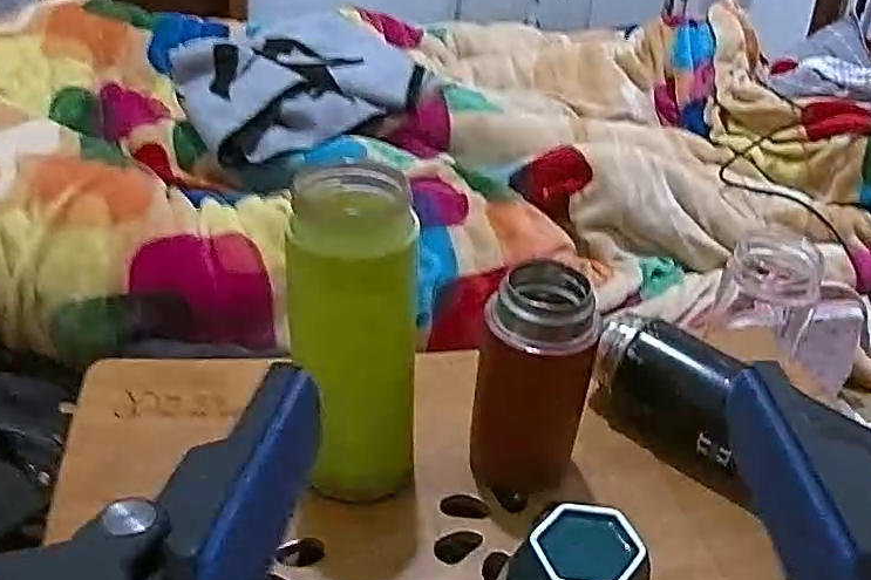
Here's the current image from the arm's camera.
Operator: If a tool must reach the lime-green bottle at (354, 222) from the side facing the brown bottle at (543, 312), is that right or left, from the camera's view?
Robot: Right
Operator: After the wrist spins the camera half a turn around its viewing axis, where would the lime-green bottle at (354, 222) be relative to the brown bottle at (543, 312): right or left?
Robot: Right
